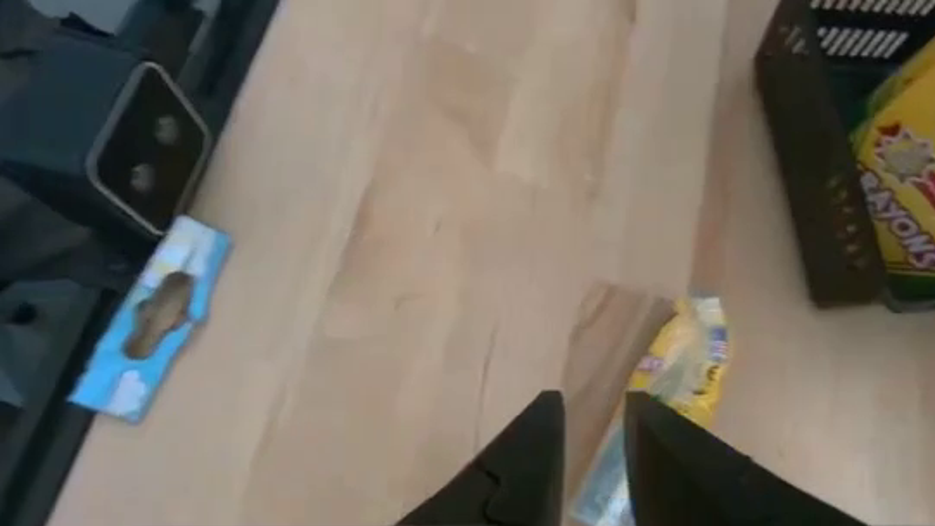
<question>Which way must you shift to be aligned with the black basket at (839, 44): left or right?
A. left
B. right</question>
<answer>B</answer>
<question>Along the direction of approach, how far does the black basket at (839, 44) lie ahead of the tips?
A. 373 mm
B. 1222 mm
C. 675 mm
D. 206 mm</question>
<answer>D</answer>
